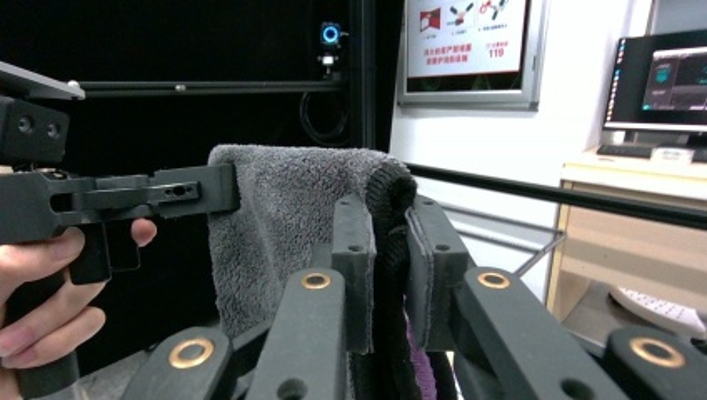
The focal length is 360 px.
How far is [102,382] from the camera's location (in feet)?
4.141

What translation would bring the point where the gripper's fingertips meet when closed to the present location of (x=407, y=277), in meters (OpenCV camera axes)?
(0.005, 0.012, -0.019)

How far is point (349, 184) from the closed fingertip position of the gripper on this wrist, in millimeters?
17

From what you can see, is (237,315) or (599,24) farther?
(599,24)

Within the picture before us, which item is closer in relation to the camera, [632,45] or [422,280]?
[422,280]

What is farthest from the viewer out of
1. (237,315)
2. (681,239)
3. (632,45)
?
(632,45)

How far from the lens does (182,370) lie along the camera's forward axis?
50mm

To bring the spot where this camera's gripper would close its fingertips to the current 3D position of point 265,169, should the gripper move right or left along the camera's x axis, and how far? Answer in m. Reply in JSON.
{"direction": "left", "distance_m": 0.048}

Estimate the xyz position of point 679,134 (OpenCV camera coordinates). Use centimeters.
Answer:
(119.3, -24.3, 130.9)

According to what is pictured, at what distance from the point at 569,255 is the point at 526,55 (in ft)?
2.392

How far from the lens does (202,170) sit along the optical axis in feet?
0.580

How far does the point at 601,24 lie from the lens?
123.3cm

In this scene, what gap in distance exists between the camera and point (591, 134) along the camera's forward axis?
54.89 inches

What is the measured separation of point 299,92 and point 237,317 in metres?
1.377

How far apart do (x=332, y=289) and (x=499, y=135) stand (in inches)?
56.59

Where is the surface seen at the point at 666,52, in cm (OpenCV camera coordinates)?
(111.8, -52.9, 128.0)

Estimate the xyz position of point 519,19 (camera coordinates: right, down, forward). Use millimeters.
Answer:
(567, -616, 1217)

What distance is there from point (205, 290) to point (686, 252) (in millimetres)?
1639

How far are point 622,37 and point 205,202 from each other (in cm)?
174.1

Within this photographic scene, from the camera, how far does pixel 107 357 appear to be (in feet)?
4.032

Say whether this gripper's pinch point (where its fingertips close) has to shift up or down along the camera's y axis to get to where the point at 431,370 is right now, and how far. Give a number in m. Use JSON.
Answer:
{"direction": "down", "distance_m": 0.032}

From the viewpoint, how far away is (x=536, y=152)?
1282 mm

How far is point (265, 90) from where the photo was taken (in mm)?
1241

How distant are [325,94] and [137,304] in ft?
3.486

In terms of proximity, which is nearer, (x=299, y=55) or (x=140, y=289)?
(x=140, y=289)

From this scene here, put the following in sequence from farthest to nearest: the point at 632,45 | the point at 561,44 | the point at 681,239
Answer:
the point at 632,45
the point at 561,44
the point at 681,239

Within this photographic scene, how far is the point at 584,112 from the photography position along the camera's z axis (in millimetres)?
1299
